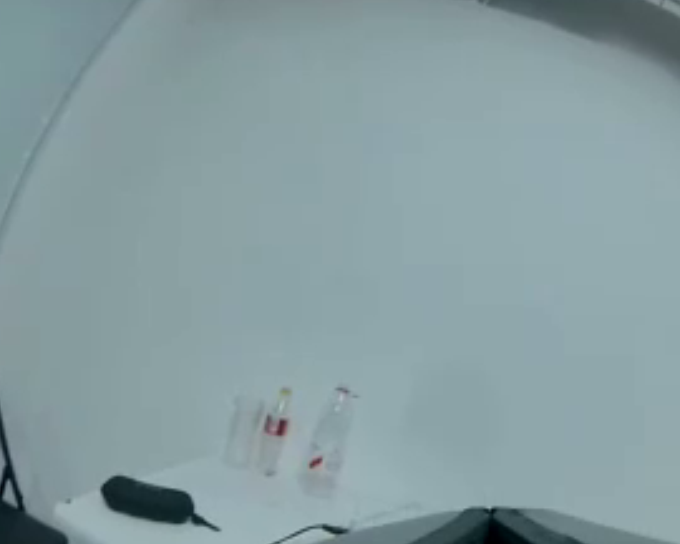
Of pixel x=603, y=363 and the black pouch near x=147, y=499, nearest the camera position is the black pouch near x=147, y=499.
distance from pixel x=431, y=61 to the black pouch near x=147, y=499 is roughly 61.1 inches
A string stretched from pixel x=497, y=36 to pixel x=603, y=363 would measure 53.4 inches.
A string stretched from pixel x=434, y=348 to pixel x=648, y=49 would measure 66.7 inches.
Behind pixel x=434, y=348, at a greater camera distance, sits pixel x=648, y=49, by 7.7 inches.
